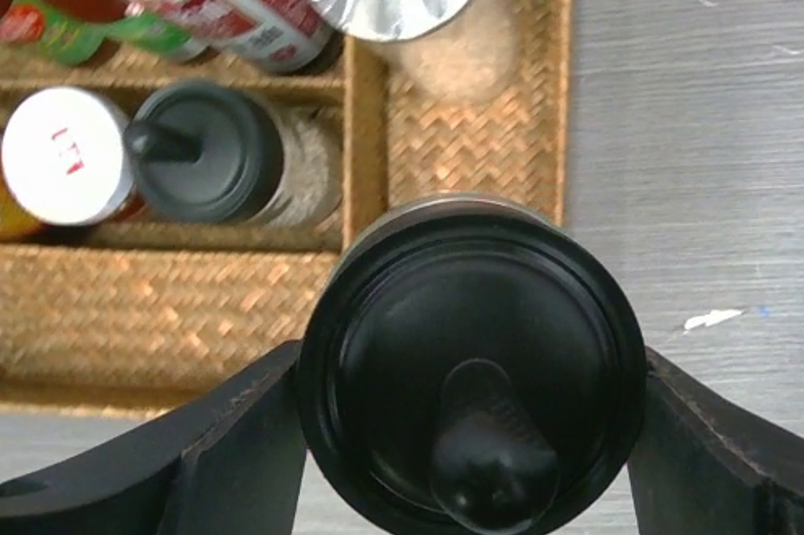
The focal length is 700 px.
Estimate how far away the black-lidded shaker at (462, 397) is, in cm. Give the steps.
Real span ≈ 6.0 cm
Edge pixels: (391, 530), (554, 228)
Span in the image = sqrt((554 - 391)^2 + (530 - 228)^2) = 343 px
Depth = focal length * real span / span in the image = 700 * 6.0 / 343 = 12.2 cm
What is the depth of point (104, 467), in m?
0.081
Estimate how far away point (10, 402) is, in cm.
37.3
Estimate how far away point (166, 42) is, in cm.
36.1
